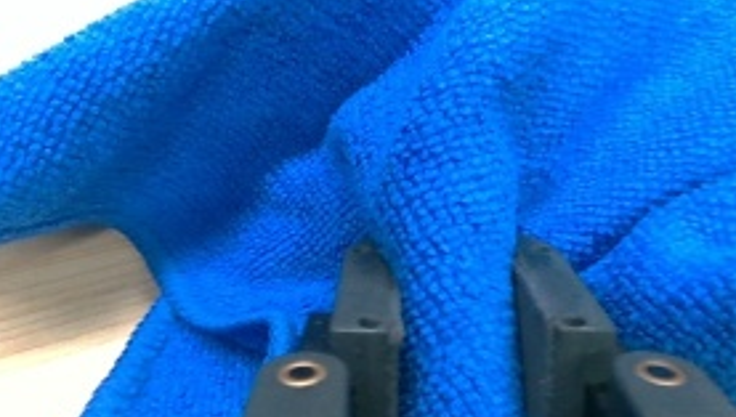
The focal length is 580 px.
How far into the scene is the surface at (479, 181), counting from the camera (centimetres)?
9.5 centimetres
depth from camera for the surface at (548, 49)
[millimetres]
104 millimetres
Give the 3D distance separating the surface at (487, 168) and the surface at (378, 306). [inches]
1.2 inches
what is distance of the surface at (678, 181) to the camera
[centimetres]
10.3 centimetres
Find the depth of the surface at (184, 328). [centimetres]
12.3 centimetres
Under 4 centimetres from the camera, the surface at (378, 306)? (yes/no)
No
